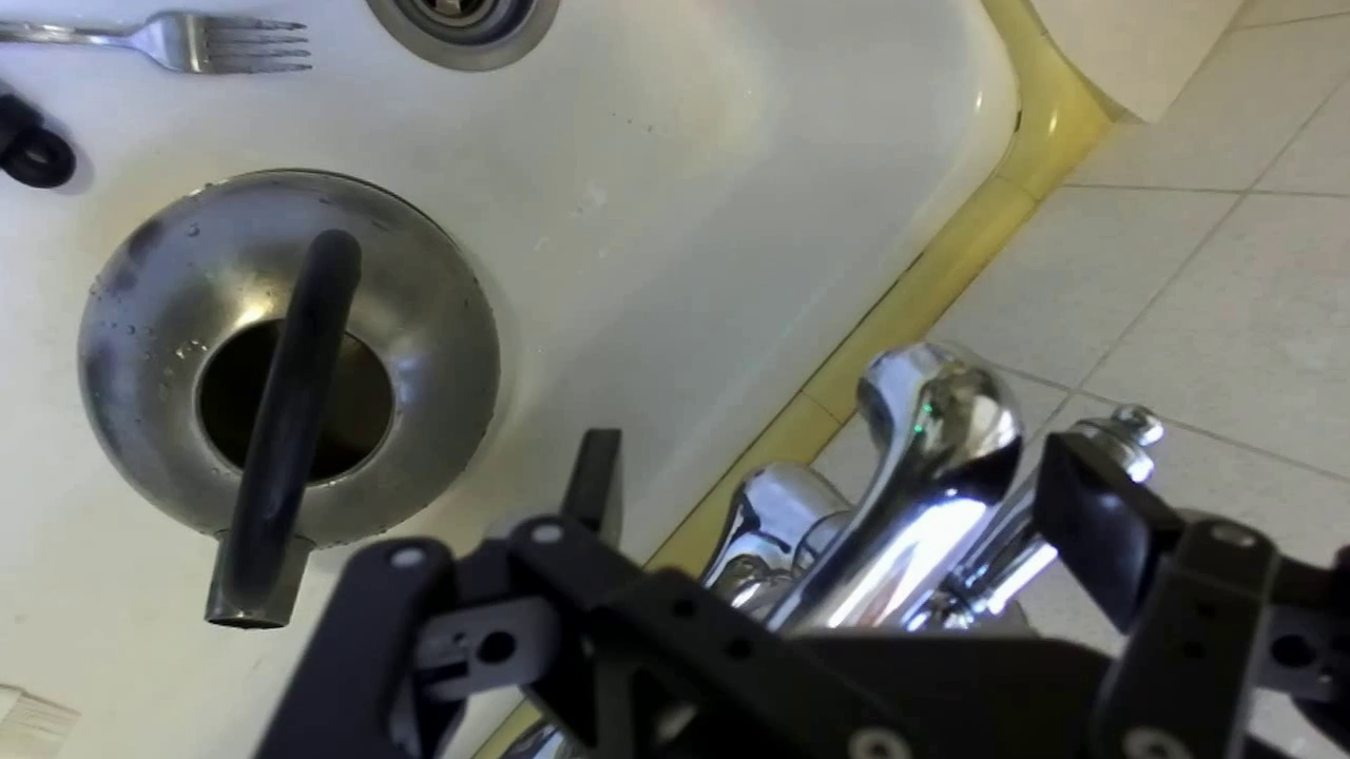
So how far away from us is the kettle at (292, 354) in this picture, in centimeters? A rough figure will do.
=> 24 cm
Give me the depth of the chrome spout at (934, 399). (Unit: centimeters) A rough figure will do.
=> 15 cm
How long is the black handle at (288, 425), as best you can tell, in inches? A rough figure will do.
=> 5 in
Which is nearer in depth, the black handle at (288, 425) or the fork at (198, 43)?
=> the black handle
